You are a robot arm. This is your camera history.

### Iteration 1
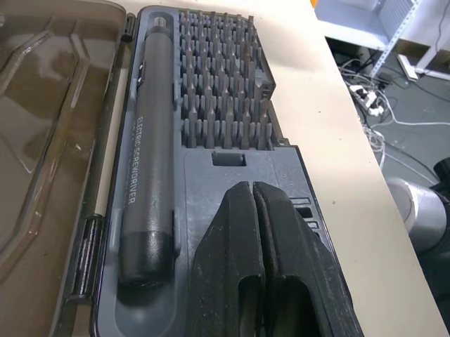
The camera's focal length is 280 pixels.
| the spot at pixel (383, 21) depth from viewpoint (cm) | 125.7 |
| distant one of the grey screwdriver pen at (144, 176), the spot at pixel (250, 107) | spot at pixel (250, 107) |

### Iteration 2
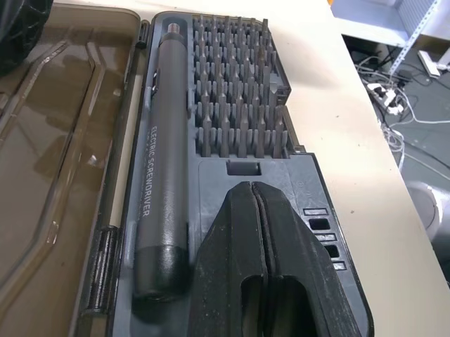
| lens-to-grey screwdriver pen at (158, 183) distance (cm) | 9.8 |
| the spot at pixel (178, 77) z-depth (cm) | 13.4 |
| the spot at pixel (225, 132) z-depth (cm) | 12.2 |
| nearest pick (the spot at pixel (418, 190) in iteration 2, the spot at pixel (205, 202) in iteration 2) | spot at pixel (205, 202) in iteration 2 |
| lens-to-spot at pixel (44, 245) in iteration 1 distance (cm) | 9.8 |
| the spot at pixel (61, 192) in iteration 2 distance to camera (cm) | 11.1 |
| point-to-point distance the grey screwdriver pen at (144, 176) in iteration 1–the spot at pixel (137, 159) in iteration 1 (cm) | 0.9 |
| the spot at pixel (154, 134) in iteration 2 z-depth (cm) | 11.3 |
